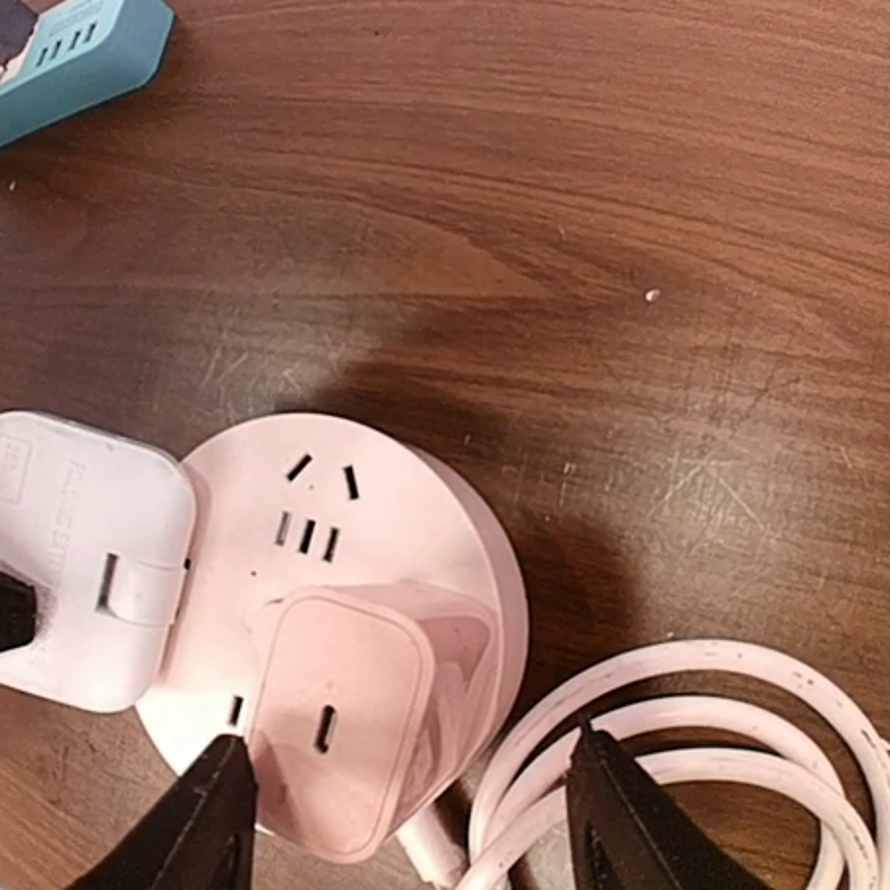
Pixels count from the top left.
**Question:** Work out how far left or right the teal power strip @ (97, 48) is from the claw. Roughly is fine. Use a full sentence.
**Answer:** Compared with the fingertips, the teal power strip @ (97, 48) sits off to the side by 12cm to the left.

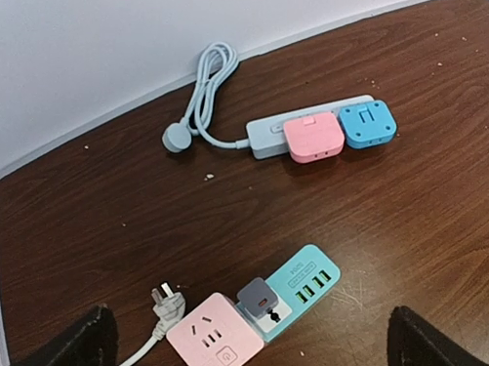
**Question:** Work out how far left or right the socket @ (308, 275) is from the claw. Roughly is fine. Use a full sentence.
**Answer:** Compared with the fingertips, the socket @ (308, 275) sits off to the side by 6cm to the right.

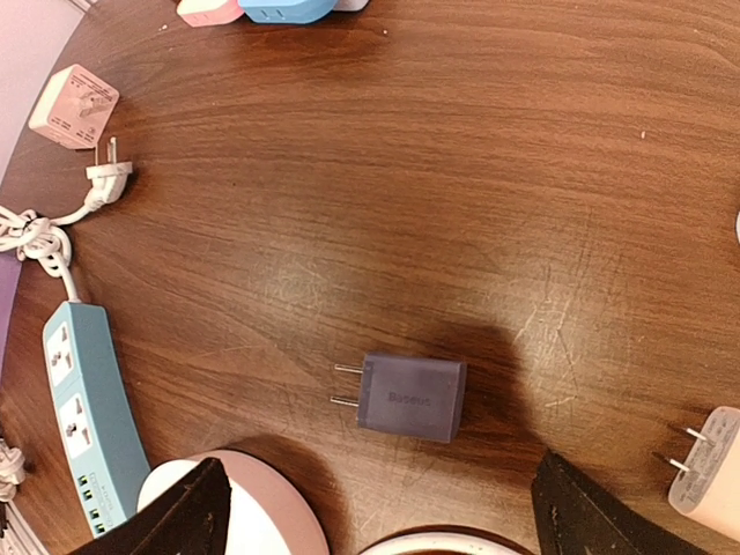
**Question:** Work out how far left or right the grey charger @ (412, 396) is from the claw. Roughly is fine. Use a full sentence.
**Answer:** Compared with the fingertips, the grey charger @ (412, 396) sits off to the side by 1cm to the right.

